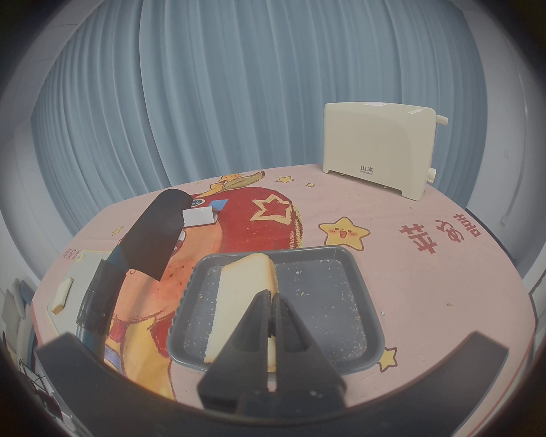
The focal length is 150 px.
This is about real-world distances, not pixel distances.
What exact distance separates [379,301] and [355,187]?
0.22 m

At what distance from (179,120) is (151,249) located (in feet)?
3.03

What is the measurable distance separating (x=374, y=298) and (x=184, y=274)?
193 mm

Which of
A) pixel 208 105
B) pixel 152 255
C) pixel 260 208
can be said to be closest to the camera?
pixel 152 255

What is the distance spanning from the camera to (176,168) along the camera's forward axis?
859 millimetres

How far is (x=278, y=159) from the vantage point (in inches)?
33.72

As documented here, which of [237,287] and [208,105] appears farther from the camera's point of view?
[208,105]

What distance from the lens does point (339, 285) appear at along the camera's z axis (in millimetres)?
114

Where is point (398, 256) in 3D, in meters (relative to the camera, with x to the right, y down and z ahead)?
(0.137, 0.041, 0.128)

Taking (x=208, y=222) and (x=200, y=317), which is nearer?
(x=200, y=317)

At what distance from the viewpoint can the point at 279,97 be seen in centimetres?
65.2

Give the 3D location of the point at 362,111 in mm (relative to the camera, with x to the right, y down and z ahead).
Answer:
(159, -189, 201)

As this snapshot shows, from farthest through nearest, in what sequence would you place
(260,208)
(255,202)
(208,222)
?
1. (255,202)
2. (260,208)
3. (208,222)

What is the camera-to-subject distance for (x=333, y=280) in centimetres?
12.0

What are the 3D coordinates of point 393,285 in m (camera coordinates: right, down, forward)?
(0.111, 0.062, 0.105)

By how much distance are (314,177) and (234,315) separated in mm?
309

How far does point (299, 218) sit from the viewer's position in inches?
8.09

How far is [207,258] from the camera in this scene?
0.15m

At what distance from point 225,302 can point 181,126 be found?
1.01 metres

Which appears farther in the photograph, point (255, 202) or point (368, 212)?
point (255, 202)

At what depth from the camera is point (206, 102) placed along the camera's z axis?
658 millimetres

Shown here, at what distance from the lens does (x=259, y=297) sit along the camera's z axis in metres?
0.08

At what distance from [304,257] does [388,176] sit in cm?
22.8
